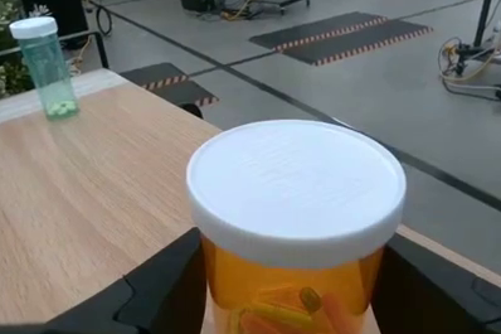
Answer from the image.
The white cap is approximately 1.7in in width.
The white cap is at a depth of 3.4in.
